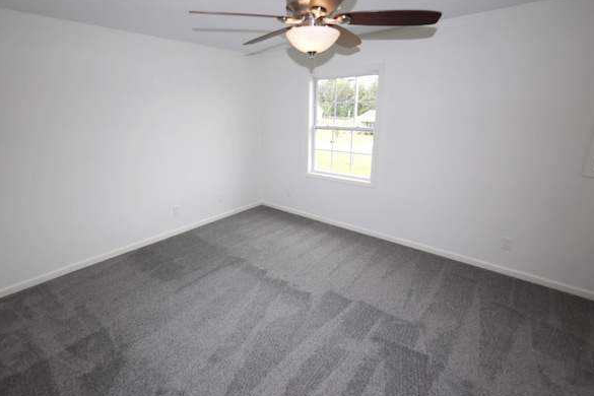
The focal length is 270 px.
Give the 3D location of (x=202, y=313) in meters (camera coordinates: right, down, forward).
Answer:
(-0.76, 0.92, 2.18)

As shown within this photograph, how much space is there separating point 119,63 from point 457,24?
329cm

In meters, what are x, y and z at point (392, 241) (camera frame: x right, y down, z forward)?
(1.16, 0.53, 3.38)

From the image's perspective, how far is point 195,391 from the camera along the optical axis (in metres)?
1.57

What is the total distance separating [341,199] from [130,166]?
102 inches

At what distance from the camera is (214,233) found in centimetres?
362

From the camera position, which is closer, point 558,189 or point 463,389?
point 463,389

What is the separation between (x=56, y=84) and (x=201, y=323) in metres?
2.44

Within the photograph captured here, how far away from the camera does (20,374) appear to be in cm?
163

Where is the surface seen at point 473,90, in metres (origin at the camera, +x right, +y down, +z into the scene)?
(1.63, -0.99, 2.56)

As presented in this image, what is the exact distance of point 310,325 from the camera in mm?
2071

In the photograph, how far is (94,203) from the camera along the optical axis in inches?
109

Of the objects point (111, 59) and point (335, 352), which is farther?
point (111, 59)

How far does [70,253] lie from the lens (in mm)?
2676

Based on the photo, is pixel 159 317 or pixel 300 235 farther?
pixel 300 235

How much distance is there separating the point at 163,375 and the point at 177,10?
106 inches

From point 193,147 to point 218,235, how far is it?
120 cm

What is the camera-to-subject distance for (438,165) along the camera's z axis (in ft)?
9.49

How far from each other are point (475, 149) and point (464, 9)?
1209 mm

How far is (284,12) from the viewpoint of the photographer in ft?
7.46

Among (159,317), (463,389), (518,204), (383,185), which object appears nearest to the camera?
(463,389)

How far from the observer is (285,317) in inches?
84.6

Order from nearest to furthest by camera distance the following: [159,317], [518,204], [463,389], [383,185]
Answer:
[463,389]
[159,317]
[518,204]
[383,185]
